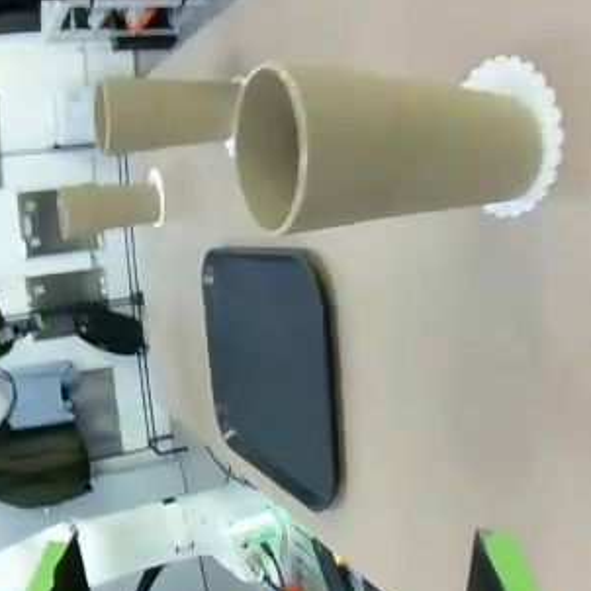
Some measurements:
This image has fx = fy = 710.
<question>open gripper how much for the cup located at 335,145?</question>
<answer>7.0 cm</answer>
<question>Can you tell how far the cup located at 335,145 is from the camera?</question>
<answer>30.9 cm</answer>
